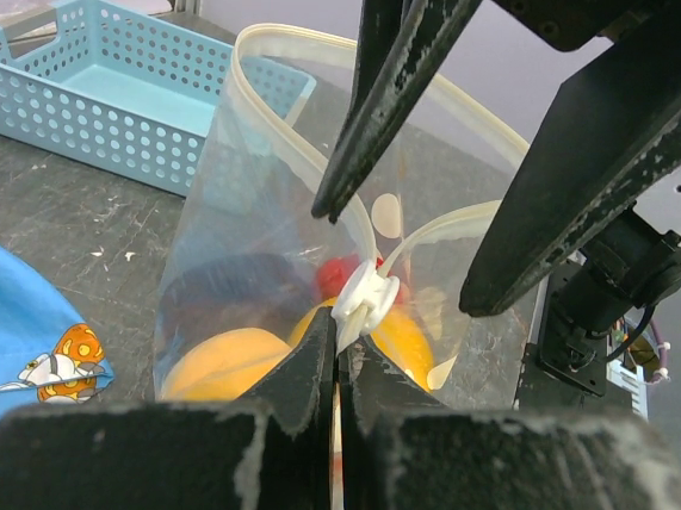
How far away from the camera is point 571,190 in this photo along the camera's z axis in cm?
8.8

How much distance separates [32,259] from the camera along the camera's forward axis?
369 mm

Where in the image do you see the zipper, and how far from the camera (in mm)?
(359, 300), 117 mm

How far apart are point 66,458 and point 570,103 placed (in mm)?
114

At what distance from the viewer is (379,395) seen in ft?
0.266

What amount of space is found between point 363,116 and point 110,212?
0.405 meters

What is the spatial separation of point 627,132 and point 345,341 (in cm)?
7.3

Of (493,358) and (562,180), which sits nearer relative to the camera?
(562,180)

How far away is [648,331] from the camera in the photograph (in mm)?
519

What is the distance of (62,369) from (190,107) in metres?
0.385

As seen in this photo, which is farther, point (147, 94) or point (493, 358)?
point (147, 94)

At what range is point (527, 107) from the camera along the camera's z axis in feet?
2.300

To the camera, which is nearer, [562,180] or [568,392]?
[562,180]

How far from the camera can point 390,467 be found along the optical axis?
0.104ft

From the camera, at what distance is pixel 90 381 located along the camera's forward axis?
0.309 meters

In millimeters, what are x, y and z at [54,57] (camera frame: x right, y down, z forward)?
(-321, -221, 520)

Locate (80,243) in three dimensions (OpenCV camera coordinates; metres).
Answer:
(-0.220, -0.010, 0.393)

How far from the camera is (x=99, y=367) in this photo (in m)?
0.312
